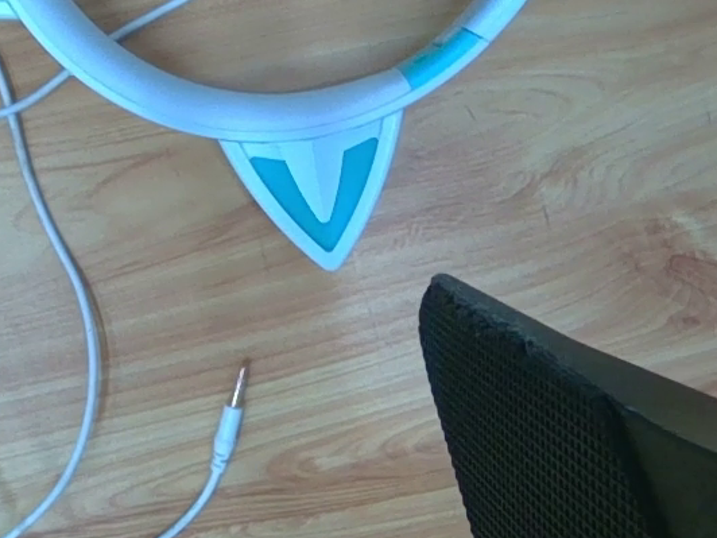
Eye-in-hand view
What distance separates the spot at (165, 353) from the camera?
(a) 289 mm (b) 139 mm
Answer:
(a) 289 mm
What's the depth to the spot at (630, 204)?
(a) 305 mm (b) 195 mm
Answer:
(a) 305 mm
how far the spot at (612, 26) from the spot at (706, 318)
(a) 100 mm (b) 50 mm
Answer:
(a) 100 mm
distance camera the spot at (41, 237)
(a) 277 mm (b) 413 mm
Answer:
(a) 277 mm
Tell me how far into the scene the spot at (601, 20) sits, measured from the camera.
(a) 591 mm (b) 417 mm (c) 294 mm
Answer:
(c) 294 mm
What's the depth to the spot at (7, 295)?
(a) 529 mm (b) 278 mm
Answer:
(b) 278 mm
